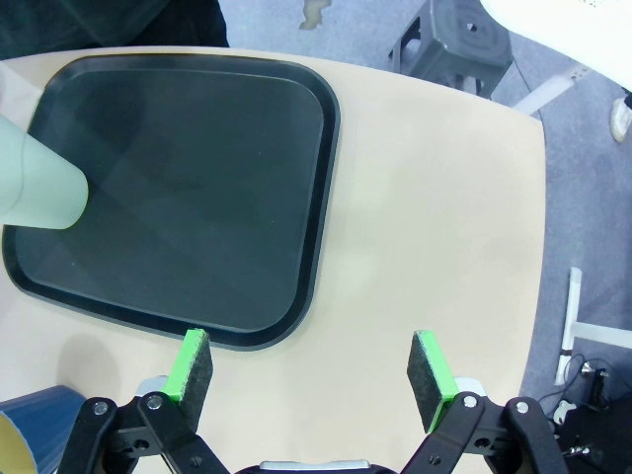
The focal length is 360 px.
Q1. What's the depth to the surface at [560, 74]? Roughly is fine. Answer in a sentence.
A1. Its depth is about 55 centimeters.

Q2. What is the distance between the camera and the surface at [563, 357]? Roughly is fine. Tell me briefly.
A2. Maybe 114 centimeters.

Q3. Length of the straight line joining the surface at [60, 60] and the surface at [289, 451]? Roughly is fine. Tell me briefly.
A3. Roughly 51 centimeters.

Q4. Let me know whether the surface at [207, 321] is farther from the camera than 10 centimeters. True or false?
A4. True

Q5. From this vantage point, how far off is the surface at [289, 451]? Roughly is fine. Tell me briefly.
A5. 30 centimeters or so.

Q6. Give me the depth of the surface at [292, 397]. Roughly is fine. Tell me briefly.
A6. 30 centimeters or so.

